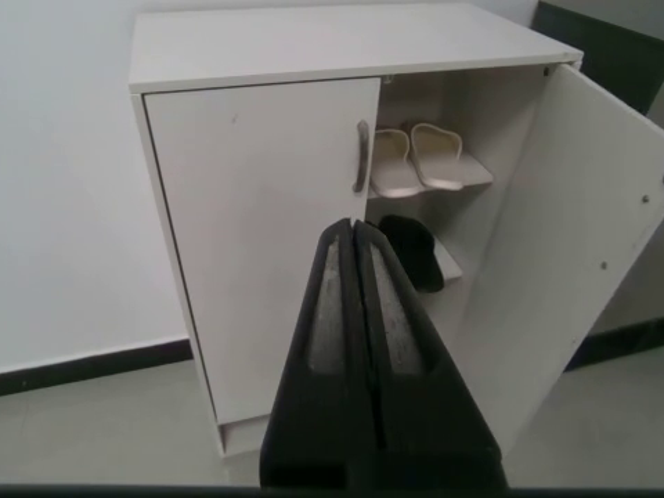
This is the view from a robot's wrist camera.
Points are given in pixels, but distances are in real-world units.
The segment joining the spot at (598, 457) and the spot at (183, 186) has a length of 97.4cm.
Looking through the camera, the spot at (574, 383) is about 104.0cm away.
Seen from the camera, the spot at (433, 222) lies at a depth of 87.0cm.
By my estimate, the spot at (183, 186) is 44.5cm from the camera.
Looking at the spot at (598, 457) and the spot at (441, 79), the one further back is the spot at (598, 457).
